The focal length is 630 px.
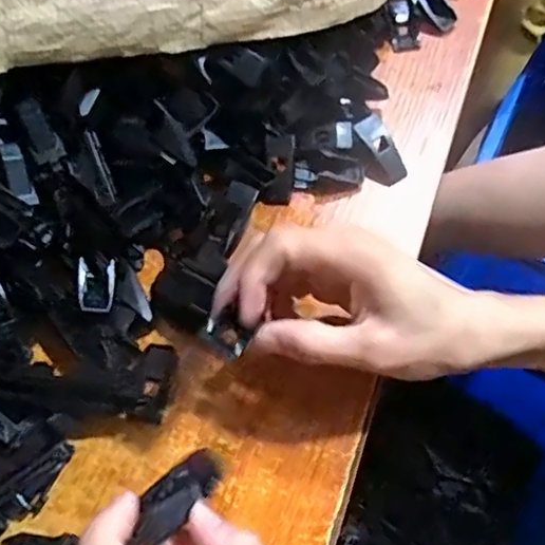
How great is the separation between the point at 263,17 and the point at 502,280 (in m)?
0.358

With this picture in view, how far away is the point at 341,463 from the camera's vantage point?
0.316 meters

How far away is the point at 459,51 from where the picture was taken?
429mm

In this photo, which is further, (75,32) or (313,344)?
(75,32)

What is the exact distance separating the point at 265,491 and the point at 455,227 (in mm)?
325

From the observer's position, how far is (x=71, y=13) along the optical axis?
305 mm

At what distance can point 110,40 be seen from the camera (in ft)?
1.041

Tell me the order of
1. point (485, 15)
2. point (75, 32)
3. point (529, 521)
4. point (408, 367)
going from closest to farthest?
1. point (408, 367)
2. point (75, 32)
3. point (485, 15)
4. point (529, 521)

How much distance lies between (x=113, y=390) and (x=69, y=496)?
5.7cm

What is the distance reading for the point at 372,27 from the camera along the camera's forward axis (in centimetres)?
40.9

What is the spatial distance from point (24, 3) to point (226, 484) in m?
0.252

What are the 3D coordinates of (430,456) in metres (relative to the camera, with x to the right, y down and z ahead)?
(0.197, 0.231, 0.789)

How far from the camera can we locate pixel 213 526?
24.4 cm

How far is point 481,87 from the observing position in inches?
29.50

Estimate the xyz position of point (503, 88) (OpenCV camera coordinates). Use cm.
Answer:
(27.6, -22.0, 76.1)

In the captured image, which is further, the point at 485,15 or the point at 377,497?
the point at 377,497

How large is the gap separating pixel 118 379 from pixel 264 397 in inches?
3.06

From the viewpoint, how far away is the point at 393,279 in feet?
0.908

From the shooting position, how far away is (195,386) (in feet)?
1.103

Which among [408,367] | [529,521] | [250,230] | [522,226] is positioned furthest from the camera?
[529,521]

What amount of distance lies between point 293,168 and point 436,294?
0.136 meters

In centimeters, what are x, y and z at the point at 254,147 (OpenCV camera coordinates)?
(-1.1, -7.5, 38.1)

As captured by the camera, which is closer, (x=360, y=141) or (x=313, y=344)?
(x=313, y=344)
